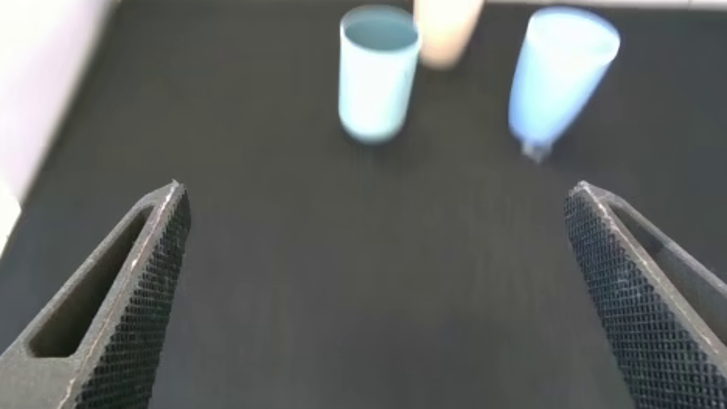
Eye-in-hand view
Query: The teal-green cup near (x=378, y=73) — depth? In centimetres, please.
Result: Around 44 centimetres.
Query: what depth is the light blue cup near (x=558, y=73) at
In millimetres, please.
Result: The light blue cup near (x=558, y=73) sits about 442 millimetres away.
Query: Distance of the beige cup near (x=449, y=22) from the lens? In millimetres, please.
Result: The depth is 547 millimetres.
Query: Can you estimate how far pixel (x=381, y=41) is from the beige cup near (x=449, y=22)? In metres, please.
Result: About 0.11 metres, straight-line.
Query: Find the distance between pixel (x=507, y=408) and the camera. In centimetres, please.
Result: Pixel (x=507, y=408) sits about 33 centimetres away.
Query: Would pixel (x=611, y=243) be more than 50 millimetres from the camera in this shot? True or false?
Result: True
